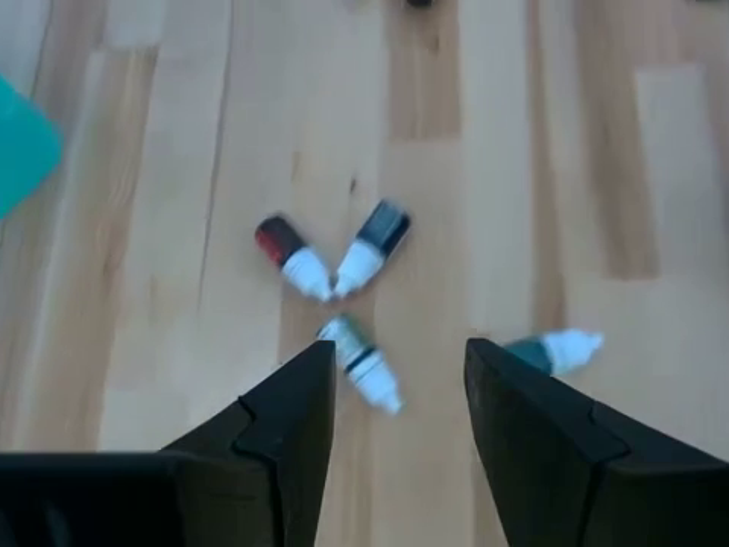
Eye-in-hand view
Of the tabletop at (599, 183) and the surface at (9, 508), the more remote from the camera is the tabletop at (599, 183).
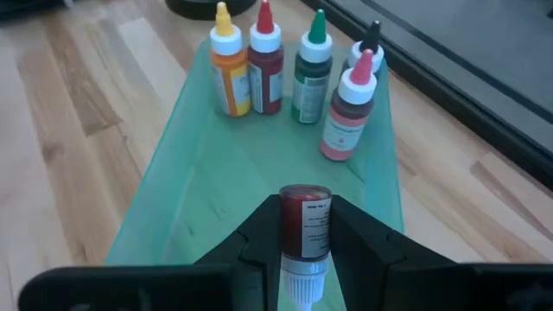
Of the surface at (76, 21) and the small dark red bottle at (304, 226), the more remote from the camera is the surface at (76, 21).
